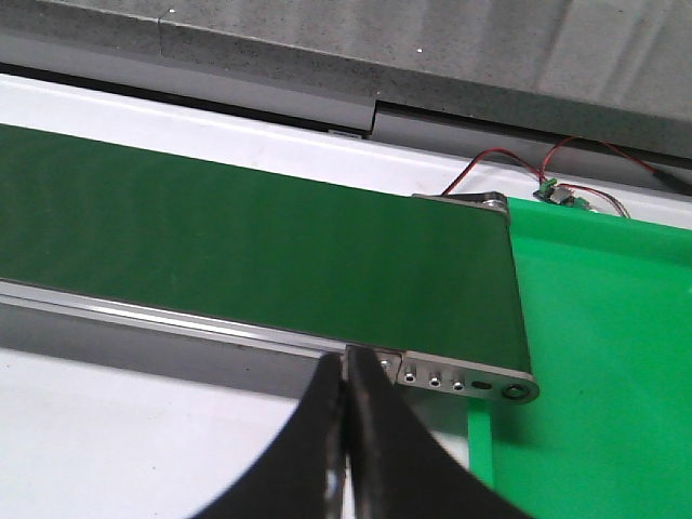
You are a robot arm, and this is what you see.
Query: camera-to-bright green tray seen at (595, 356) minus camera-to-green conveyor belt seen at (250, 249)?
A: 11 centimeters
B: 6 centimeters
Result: B
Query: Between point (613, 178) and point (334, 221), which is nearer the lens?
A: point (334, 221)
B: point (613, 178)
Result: A
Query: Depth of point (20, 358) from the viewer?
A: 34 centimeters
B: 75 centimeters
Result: A
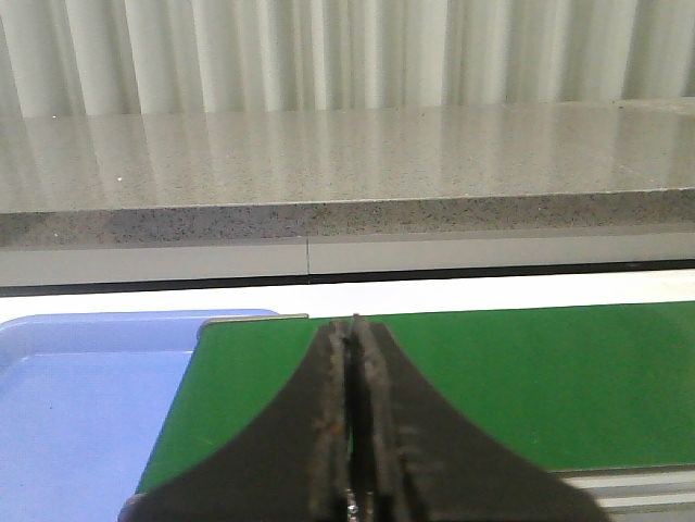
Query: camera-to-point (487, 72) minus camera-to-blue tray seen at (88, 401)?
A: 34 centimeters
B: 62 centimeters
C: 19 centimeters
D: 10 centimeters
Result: B
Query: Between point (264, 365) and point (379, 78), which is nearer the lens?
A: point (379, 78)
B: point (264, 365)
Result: B
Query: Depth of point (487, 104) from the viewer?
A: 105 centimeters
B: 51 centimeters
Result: A
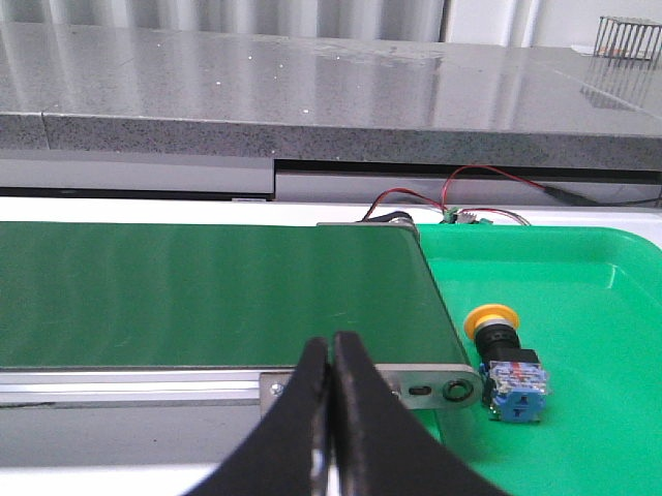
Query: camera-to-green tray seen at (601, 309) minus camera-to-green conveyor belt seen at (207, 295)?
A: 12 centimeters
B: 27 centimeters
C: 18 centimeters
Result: A
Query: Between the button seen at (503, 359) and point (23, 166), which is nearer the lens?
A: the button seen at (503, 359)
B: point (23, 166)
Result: A
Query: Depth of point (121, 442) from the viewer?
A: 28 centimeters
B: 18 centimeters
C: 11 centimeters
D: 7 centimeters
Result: A
